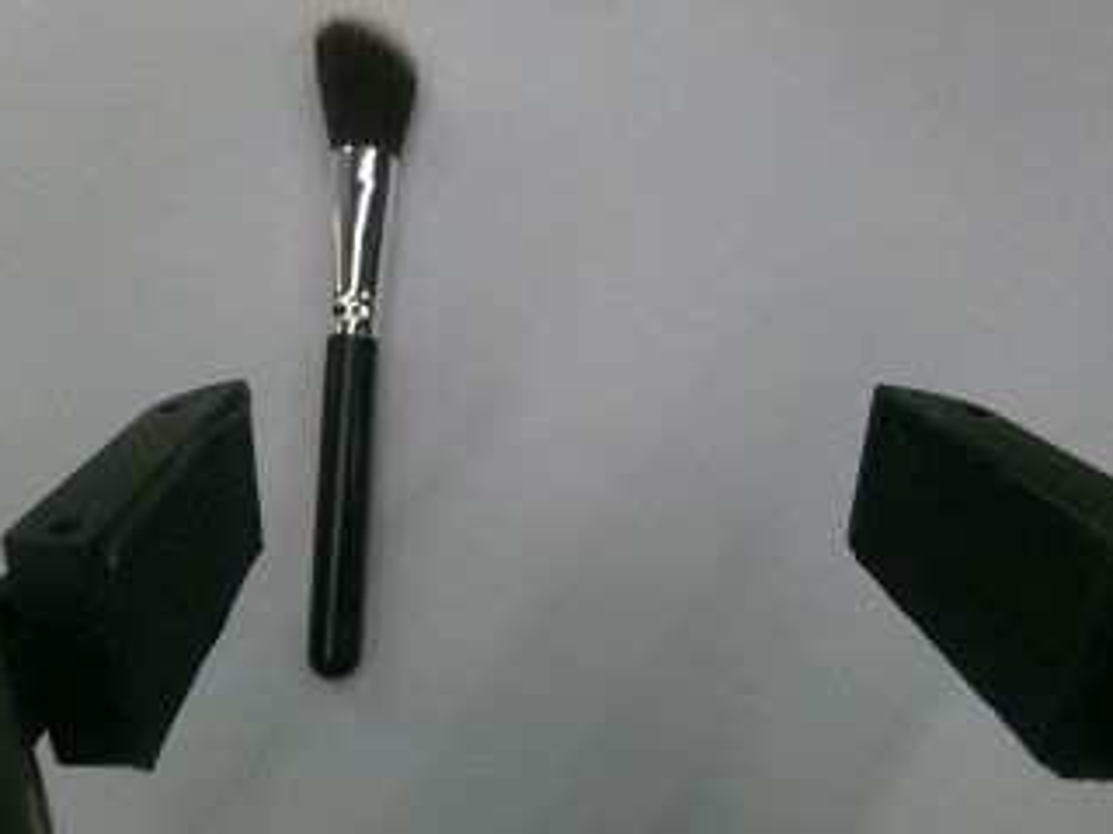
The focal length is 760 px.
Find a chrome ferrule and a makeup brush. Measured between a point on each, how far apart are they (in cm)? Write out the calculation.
Chrome ferrule: pixel (363, 165), depth ≈ 17.9 cm
Makeup brush: pixel (363, 64), depth ≈ 17.9 cm
Offset across the image ≈ 2.4 cm
Depth offset = 17.9 - 17.9 = 0.0 cm
Total distance = √(offset across the image² + depth offset²) = √(2.4² + 0.0²) = 2.4 cm
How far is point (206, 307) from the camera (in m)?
0.181
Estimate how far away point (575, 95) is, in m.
0.200
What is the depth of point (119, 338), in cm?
17.8
